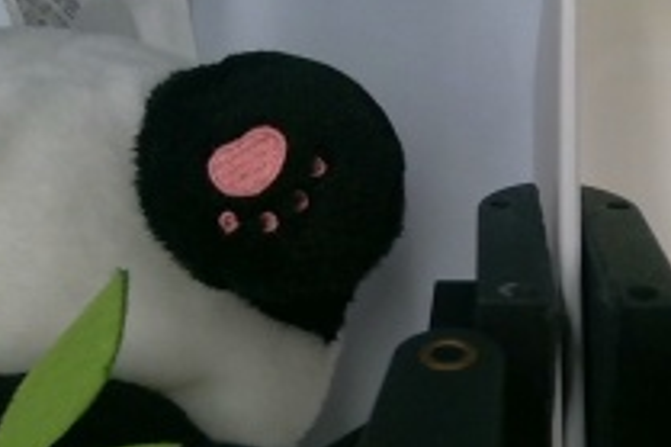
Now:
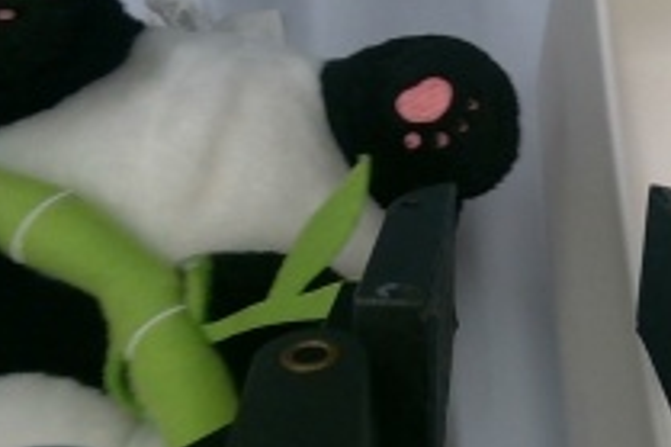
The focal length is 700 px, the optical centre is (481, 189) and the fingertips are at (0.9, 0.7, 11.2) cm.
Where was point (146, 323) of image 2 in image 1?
out of view
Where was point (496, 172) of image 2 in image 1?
[360, 259]
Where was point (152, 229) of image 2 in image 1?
out of view
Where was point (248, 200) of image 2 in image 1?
[8, 298]
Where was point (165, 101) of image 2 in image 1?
out of view
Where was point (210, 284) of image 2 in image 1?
out of view
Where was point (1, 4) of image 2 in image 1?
out of view
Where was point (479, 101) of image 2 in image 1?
[329, 162]
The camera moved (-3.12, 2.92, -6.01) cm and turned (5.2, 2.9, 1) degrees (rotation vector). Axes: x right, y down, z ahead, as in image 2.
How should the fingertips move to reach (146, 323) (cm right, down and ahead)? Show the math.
Same point in image 1: out of view, so can't triangulate
Estimated depth ≈ 15.4 cm
Right of the camera = (x − centre x) × depth / focal length = (146 − 481) × 15.4 / 700 = -7.4 cm
Down from the camera = (y − centre y) × depth / focal length = (323 − 189) × 15.4 / 700 = 2.9 cm
Offset = (right, down, depth) − fingertips = (-7.4, 2.9, 15.4) − (0.9, 0.7, 11.2) = (-8.3, 2.2, 4.2) cm
Would closing now pinch that exact spot? no
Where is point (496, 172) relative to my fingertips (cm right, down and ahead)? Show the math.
Same point in image 1: (360, 259)
Lens distortion: small
Without the rotation = (360, 259) rotated by (-5.2, -2.9, -1) degrees = (323, 327)
Disparity in x = 323 − 496 = -173 px
Pixels from centre = 323 − 481 = -158 px
Depth = (focal length × move right − pixels from centre × move ahead) / disparity = (700 × (-3.12) − (-158) × (-6.01)) / (-173) = (-2184 − 949.58) / (-173) = -3133.58 / (-173) = 18.1 cm
Right of the camera = (x − centre x) × depth / focal length = (496 − 481) × 18.1 / 700 = 0.4 cm
Down from the camera = (y − centre y) × depth / focal length = (172 − 189) × 18.1 / 700 = -0.4 cm
Offset = (right, down, depth) − fingertips = (0.4, -0.4, 18.1) − (0.9, 0.7, 11.2) = (-0.5, -1.1, 6.9) cm
Would closing now pinch that exact spot? no
